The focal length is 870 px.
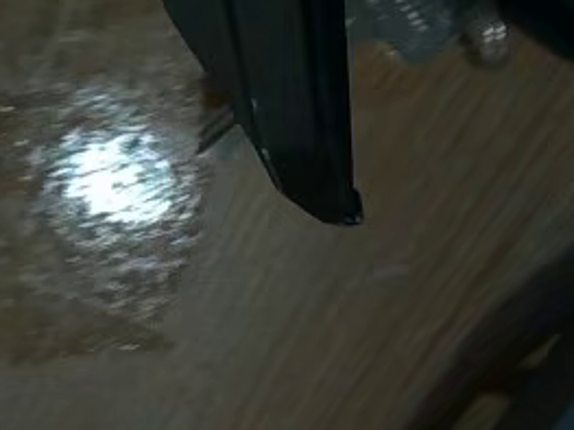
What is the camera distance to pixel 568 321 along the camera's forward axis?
0.182 m

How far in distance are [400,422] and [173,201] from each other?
0.254 ft

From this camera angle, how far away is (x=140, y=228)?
0.161 m

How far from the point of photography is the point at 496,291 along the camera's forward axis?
6.91 inches

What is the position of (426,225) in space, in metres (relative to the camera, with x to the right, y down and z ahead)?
(0.027, 0.002, 0.165)

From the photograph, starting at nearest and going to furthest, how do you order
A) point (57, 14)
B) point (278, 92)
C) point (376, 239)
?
point (278, 92)
point (57, 14)
point (376, 239)

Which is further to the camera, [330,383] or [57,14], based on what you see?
[330,383]

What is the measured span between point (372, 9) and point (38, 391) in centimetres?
10.3

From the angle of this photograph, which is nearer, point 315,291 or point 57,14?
point 57,14

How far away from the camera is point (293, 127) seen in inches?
3.35

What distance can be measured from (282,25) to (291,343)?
0.113 metres

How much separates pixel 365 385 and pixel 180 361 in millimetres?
41

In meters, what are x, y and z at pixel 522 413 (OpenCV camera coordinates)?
(0.049, 0.042, 0.173)

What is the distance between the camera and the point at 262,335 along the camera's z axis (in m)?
0.177

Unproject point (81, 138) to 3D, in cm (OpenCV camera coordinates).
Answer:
(-3.3, -1.2, 15.1)

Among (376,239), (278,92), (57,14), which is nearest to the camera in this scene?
(278,92)

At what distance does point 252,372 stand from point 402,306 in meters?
0.035

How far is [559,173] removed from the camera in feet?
0.526

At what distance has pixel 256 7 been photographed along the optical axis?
0.074m

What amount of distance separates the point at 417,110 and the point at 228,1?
8.2 centimetres

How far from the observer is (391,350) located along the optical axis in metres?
0.182

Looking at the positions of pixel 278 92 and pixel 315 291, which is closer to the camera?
pixel 278 92

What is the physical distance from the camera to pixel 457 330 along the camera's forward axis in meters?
0.181
